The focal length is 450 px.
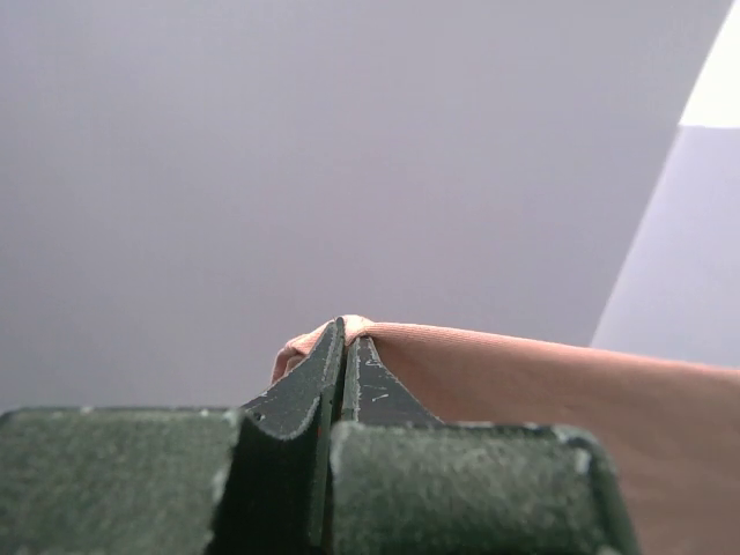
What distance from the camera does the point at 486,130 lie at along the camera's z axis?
740mm

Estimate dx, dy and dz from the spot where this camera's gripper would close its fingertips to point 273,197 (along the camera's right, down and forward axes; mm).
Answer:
(-130, -137, 496)

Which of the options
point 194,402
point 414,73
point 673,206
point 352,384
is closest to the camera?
point 352,384

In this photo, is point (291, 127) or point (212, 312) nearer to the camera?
point (291, 127)

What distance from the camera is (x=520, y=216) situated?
82.2 cm

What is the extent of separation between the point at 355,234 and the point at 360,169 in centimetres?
10.0

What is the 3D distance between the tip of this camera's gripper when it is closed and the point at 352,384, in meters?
0.054

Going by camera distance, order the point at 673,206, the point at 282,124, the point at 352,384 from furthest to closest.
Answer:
the point at 673,206
the point at 282,124
the point at 352,384

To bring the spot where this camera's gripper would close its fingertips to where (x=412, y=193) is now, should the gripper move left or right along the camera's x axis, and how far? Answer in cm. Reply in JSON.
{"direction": "right", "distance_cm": 7.6}

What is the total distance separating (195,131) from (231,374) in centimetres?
36.6

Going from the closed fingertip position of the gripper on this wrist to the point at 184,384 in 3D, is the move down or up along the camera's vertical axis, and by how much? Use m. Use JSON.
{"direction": "down", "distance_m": 0.142}

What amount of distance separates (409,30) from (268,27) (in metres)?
0.202

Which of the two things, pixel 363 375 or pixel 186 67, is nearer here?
pixel 363 375

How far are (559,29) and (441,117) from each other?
0.254 metres

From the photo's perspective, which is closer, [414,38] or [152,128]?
[152,128]

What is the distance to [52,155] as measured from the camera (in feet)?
1.744

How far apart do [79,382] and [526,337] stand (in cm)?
79.2

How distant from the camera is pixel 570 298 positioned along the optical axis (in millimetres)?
940

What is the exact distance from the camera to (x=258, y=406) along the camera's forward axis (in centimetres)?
8.0

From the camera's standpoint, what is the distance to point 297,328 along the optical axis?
729 millimetres

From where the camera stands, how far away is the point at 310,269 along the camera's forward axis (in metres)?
0.702

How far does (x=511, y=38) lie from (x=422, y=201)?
0.289m

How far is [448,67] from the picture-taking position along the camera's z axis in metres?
0.682

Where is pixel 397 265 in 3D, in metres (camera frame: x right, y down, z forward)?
(0.048, -0.025, 0.758)

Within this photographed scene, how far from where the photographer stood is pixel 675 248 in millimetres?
871

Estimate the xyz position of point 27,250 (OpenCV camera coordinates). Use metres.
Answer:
(-0.423, -0.037, 0.555)

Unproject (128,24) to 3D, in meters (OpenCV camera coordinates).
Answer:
(-0.279, -0.298, 0.521)
